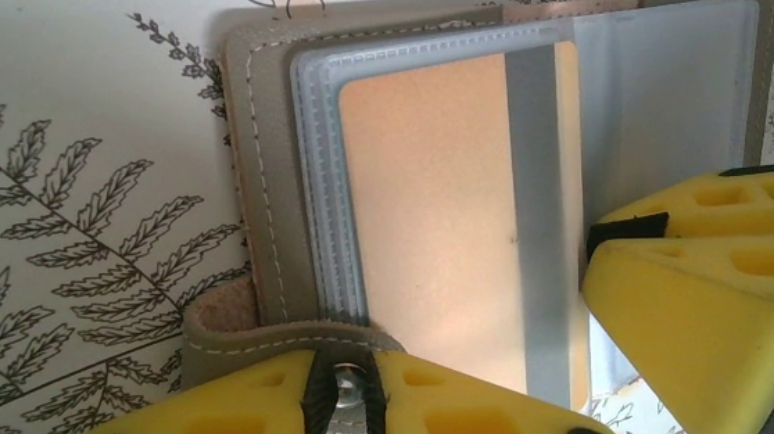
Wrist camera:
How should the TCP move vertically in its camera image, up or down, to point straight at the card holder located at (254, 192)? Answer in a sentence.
For the fingers to point right at the card holder located at (254, 192), the wrist-cam view says move up.
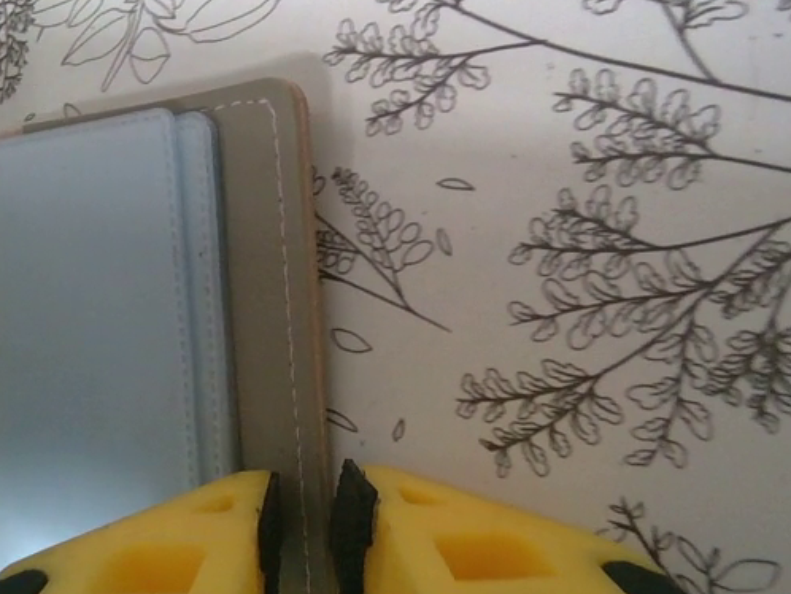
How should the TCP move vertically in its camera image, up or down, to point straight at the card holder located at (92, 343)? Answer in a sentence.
For the fingers to point right at the card holder, the wrist-cam view says move up.
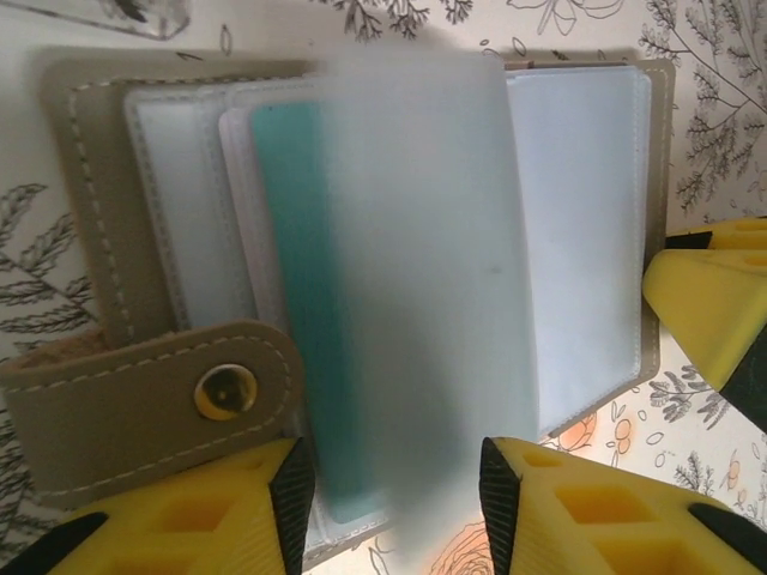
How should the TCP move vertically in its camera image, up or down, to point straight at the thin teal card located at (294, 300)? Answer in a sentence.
For the fingers to point right at the thin teal card located at (294, 300), the wrist-cam view says move up.
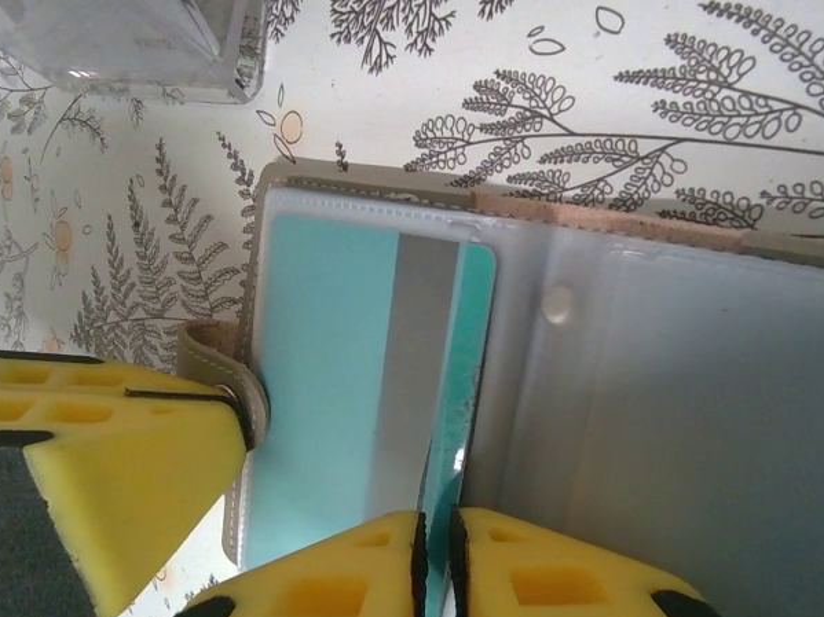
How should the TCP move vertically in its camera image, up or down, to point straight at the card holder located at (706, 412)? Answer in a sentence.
For the fingers to point right at the card holder located at (706, 412), the wrist-cam view says move up.
